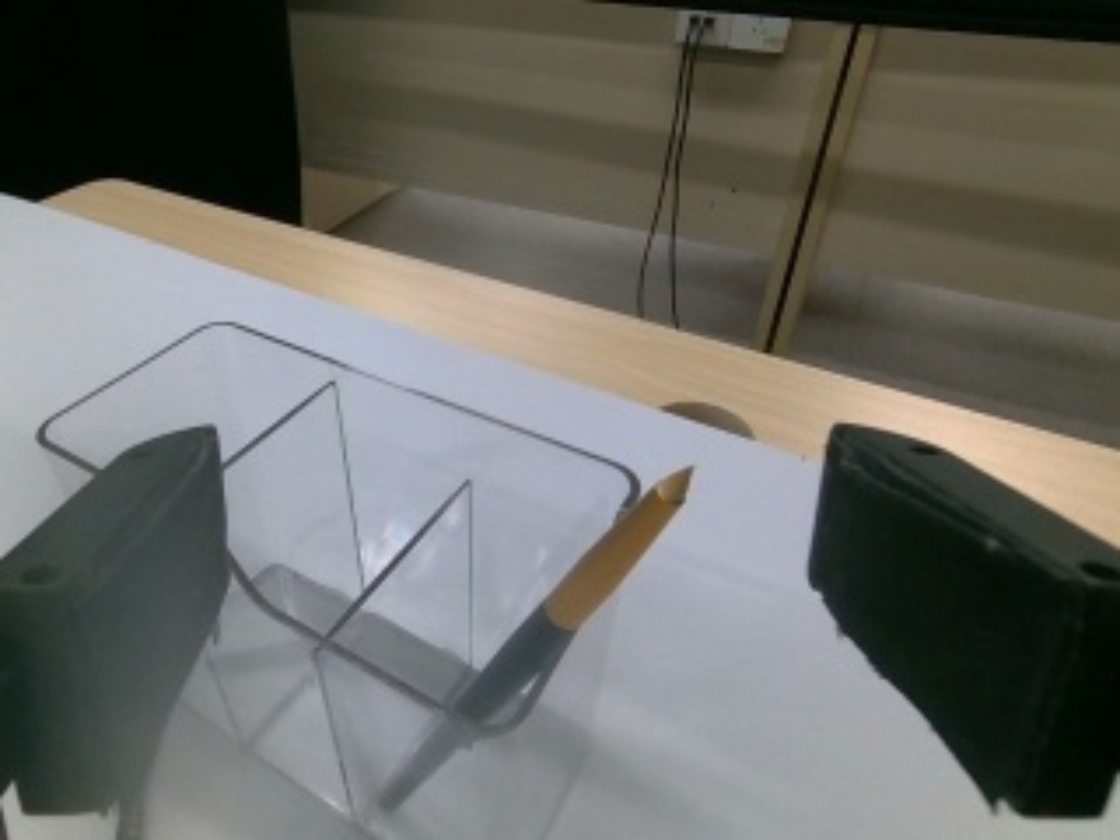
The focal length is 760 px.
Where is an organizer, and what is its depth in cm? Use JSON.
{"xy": [407, 572], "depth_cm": 17.2}
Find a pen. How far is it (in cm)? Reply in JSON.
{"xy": [530, 652], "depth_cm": 13.4}
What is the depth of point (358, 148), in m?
1.706
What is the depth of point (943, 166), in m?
1.179
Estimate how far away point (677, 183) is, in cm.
138.8
